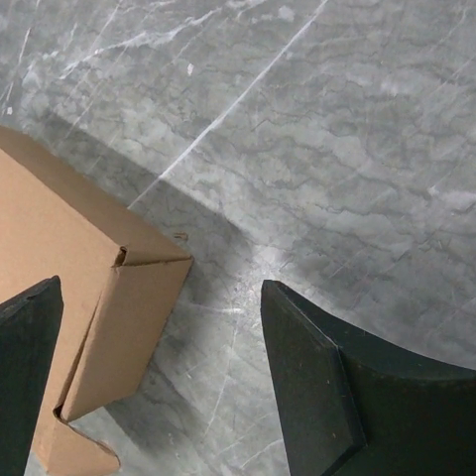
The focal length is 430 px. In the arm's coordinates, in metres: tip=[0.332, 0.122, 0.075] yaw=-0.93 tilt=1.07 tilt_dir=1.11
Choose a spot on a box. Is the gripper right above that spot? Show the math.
Box: at (29, 225)
Where the gripper would land: (255, 279)
Error right in the image ~ -0.104 m
Error up in the image ~ 0.026 m
Image right, in the arm's axes = (cos(yaw), sin(yaw)) = (cos(-0.93), sin(-0.93)) = (0.598, -0.802)
Image up, in the arm's axes = (-sin(yaw), cos(yaw)) = (0.802, 0.598)
Move = error right * image right + error up * image up = -0.104 * (0.598, -0.802) + 0.026 * (0.802, 0.598) = (-0.041, 0.099) m
Target = tip + move = (0.332, 0.122) + (-0.041, 0.099) = (0.291, 0.221) m
Length of the move = sqrt((-0.041)**2 + 0.099**2) = 0.107 m
Lined up (within 0.02 m)? 0.107 >= 0.02, so no
